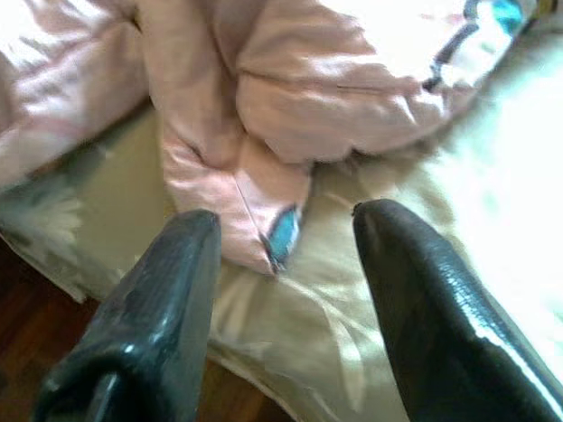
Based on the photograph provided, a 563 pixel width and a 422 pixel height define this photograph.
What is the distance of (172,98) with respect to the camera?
23.5 centimetres

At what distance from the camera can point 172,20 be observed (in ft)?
0.745

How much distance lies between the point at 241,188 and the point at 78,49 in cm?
15.1

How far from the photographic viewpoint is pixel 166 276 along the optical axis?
0.062 m

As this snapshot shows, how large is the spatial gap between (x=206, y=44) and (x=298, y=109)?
0.264 feet

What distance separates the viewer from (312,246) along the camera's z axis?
0.765 feet

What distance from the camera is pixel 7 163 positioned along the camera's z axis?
0.797 feet

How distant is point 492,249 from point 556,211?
59mm

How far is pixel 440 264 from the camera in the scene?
0.064 m

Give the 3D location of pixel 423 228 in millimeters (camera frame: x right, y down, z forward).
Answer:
(30, 4, 76)

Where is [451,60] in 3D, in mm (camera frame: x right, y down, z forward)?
(117, -104, 246)

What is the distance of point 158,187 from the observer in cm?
25.6

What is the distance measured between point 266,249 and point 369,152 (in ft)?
0.320

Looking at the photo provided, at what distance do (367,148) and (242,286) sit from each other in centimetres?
12.3

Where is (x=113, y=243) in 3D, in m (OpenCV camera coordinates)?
(-0.125, 0.024, 0.264)

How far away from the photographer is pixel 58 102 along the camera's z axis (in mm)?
238

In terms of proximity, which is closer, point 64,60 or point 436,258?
point 436,258

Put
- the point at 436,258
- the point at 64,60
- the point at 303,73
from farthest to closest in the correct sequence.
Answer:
the point at 64,60 > the point at 303,73 > the point at 436,258

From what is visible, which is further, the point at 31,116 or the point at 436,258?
the point at 31,116

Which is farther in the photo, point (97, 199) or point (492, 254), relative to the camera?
point (97, 199)

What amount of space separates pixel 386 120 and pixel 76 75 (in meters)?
0.209

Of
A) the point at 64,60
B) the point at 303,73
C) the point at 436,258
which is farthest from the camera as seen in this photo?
the point at 64,60

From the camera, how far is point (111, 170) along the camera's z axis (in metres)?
0.264
